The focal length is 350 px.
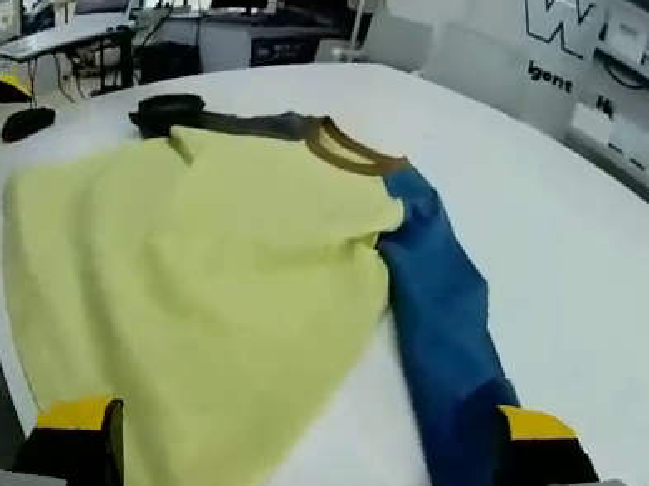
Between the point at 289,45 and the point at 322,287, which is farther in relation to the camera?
the point at 289,45

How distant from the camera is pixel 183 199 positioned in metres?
0.28

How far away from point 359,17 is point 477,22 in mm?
900

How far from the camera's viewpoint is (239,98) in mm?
549

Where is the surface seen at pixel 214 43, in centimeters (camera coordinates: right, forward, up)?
(-73.2, 206.6, 139.0)

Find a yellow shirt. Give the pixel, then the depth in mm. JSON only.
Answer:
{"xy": [195, 281], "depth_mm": 220}

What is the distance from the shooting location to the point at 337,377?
190 millimetres

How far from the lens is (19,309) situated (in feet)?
0.55

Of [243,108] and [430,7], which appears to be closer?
[243,108]

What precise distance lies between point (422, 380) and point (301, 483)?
0.09m

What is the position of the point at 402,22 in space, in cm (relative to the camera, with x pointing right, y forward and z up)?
(58.3, 209.6, 156.1)

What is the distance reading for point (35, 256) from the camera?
0.663 ft

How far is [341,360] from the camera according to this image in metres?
0.20

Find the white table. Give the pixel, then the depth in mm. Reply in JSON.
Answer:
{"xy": [576, 214], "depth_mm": 454}

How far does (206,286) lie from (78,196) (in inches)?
6.83

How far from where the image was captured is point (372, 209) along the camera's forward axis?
0.31 metres

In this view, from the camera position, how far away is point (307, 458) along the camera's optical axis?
5.94 inches

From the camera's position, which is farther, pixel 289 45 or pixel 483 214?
pixel 289 45

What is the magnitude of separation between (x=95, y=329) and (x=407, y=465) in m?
0.20
